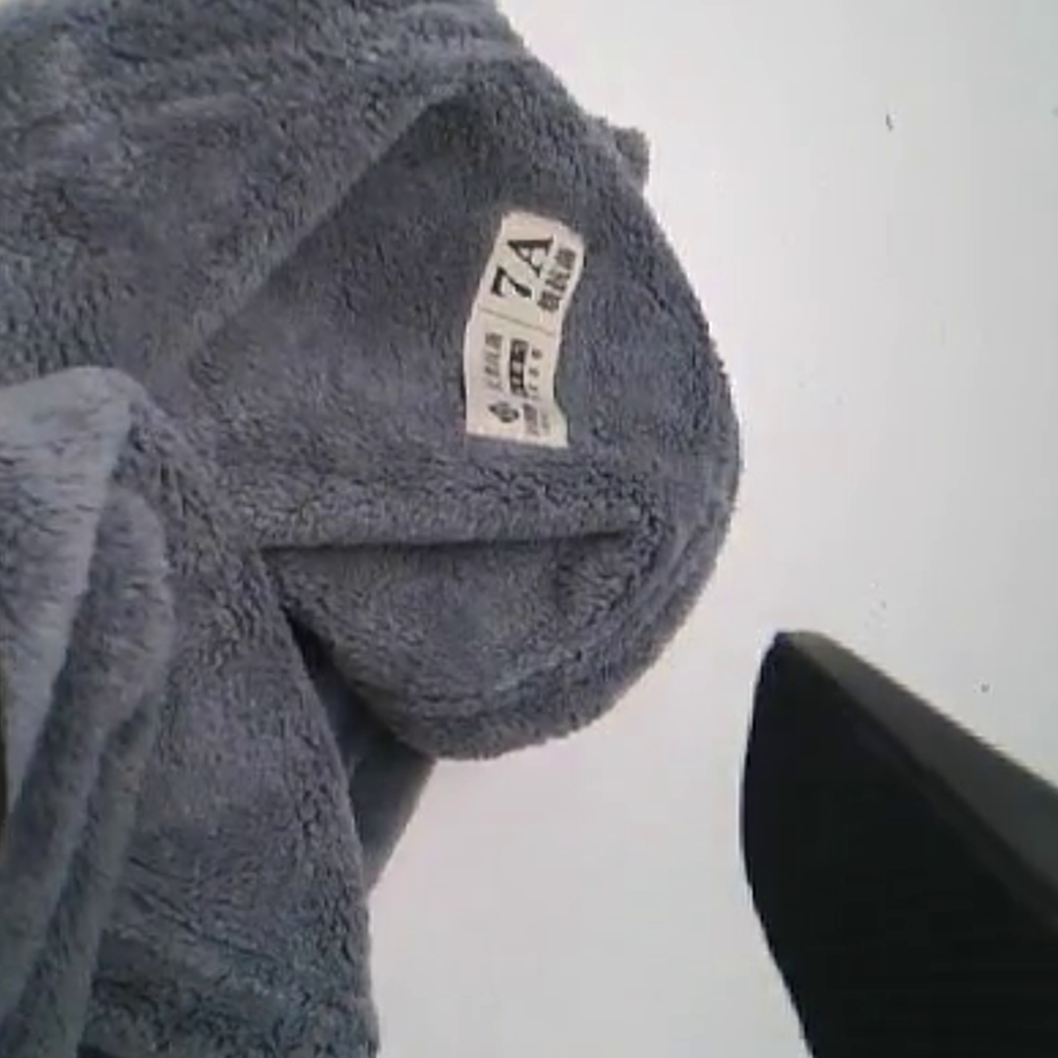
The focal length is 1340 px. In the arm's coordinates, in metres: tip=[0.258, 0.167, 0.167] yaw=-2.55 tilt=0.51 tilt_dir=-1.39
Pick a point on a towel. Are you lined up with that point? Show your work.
Towel: pixel (214, 339)
Where the gripper would land: (222, 687)
Error right in the image ≈ 0.000 m
Error up in the image ≈ 0.061 m
Image right, in the arm's axes = (cos(yaw), sin(yaw)) = (cos(-2.55), sin(-2.55)) = (-0.830, -0.558)
Image up, in the arm's axes = (-sin(yaw), cos(yaw)) = (0.558, -0.830)
Move = error right × image right + error up × image up = 0.000 × (-0.830, -0.558) + 0.061 × (0.558, -0.830) = (0.034, -0.051) m
Goal = tip + move = (0.258, 0.167) + (0.034, -0.051) = (0.292, 0.116) m
Length of the move = √(0.034² + (-0.051)²) = 0.061 m
Lined up (within 0.02 m)? 0.061 ≥ 0.02, so no
